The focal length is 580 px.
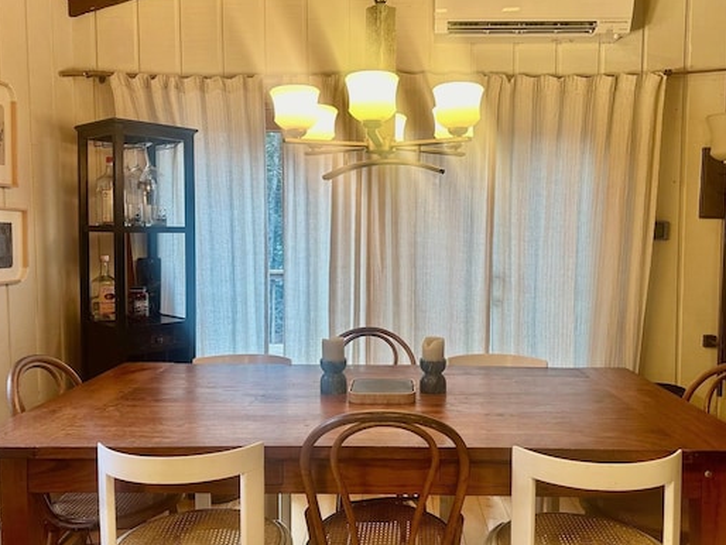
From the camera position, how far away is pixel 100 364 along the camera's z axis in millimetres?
2948

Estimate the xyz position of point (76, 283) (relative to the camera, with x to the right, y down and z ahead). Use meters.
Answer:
(-1.54, 0.06, 3.22)

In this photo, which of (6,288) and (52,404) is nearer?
(52,404)

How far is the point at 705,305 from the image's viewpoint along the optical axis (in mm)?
3118

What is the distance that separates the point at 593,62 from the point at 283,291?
210 cm

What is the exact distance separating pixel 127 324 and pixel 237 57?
1.53 meters

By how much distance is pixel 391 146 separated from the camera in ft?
6.33

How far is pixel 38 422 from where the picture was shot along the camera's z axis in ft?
5.73

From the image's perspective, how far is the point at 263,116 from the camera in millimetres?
3182

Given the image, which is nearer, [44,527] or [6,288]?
[44,527]

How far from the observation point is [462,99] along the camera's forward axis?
1.77 meters

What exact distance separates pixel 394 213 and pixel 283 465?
6.03ft

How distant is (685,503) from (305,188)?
7.39 ft

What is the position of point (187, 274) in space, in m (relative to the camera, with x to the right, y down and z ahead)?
(-0.91, 0.01, 3.07)

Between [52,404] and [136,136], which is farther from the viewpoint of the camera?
[136,136]

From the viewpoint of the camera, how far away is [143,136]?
115 inches

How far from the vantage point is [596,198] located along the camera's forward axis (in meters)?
3.06

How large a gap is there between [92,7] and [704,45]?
328 centimetres

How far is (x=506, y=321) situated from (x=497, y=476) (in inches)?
66.1

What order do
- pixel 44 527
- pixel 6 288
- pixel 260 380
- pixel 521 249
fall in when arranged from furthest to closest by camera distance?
1. pixel 521 249
2. pixel 6 288
3. pixel 260 380
4. pixel 44 527

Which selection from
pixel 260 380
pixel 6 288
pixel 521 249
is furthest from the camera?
pixel 521 249

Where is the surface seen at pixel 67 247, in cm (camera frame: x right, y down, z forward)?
(-156, -13, 316)

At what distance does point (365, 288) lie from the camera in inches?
125
